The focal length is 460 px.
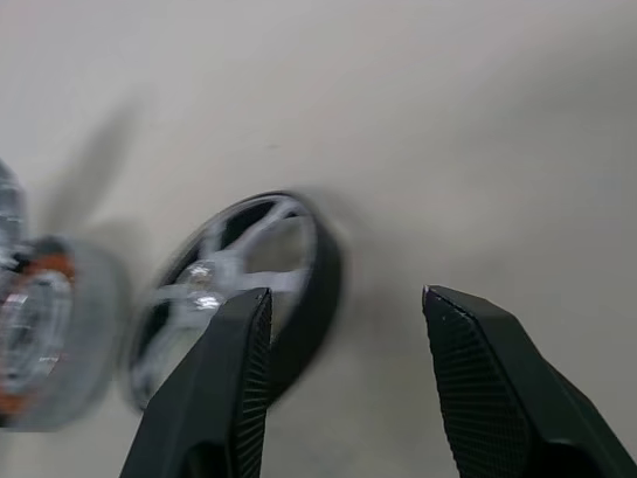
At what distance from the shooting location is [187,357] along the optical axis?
7.0 centimetres

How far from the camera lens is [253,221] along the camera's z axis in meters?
0.165

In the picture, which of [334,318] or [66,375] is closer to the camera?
[334,318]

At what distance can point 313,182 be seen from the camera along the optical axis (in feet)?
0.578

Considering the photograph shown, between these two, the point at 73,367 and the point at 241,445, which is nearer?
the point at 241,445

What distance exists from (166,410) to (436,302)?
0.181 ft

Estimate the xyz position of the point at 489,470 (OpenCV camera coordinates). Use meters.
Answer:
(0.025, 0.035, 0.069)

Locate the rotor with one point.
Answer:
(242, 285)

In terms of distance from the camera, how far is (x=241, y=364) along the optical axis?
6.8 cm

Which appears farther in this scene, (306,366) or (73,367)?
(73,367)

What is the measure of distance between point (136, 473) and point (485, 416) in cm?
5.0

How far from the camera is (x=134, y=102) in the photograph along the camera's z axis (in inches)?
10.88

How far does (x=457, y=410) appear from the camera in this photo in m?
0.080

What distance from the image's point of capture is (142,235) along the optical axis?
0.228 m

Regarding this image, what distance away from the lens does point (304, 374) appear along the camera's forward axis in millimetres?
137

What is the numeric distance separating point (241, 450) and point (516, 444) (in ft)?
0.121

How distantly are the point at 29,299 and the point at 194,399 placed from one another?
202 mm

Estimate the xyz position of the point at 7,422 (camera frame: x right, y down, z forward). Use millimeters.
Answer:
(-135, 80, 190)
